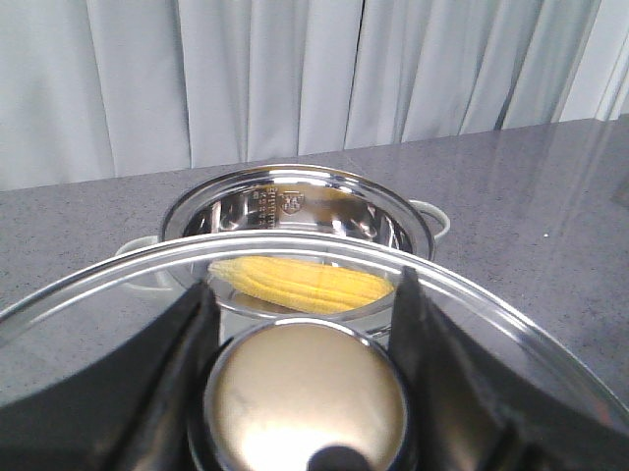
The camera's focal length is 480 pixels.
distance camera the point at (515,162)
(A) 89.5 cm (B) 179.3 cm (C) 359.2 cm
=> (A)
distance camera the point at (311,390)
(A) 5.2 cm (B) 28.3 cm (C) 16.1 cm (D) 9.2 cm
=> (D)
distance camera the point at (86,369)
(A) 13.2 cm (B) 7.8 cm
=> (B)
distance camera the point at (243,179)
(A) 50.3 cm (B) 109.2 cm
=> (A)
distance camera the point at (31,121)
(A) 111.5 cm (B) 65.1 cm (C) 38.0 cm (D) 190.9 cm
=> (B)
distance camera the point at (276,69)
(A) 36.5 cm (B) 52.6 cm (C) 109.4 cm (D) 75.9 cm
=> (D)
